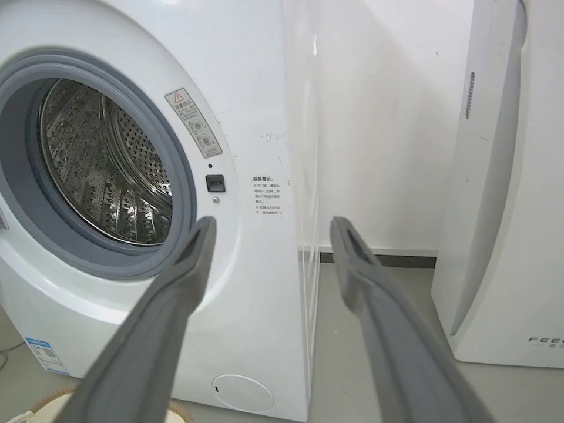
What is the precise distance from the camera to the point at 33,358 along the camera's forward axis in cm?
69.8

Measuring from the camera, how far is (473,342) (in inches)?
23.08

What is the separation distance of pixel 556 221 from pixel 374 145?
1.417 feet

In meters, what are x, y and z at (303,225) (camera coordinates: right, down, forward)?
(0.029, 0.018, 0.392)

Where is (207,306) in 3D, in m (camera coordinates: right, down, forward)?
(-0.111, 0.141, 0.421)

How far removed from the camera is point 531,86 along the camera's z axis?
381mm

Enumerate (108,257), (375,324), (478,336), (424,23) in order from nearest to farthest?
1. (375,324)
2. (108,257)
3. (478,336)
4. (424,23)

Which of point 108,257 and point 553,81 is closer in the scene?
point 553,81

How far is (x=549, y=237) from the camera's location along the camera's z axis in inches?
17.68

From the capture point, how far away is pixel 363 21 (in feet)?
2.184

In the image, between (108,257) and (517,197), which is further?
(108,257)

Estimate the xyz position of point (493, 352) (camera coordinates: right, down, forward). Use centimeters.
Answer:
(42.6, 28.4, 58.9)

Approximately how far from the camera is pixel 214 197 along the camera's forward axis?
36.1 centimetres

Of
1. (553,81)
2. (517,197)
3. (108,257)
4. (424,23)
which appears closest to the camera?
(553,81)

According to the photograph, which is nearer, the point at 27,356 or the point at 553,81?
the point at 553,81

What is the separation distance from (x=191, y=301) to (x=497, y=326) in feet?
2.183

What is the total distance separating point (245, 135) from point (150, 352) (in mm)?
264

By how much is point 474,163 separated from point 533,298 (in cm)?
25.5

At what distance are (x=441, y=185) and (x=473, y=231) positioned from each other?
30.4 centimetres

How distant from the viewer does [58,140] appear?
0.491m

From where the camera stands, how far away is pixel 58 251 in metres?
0.463

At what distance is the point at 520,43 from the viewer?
0.383 meters

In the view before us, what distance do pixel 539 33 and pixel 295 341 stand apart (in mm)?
516
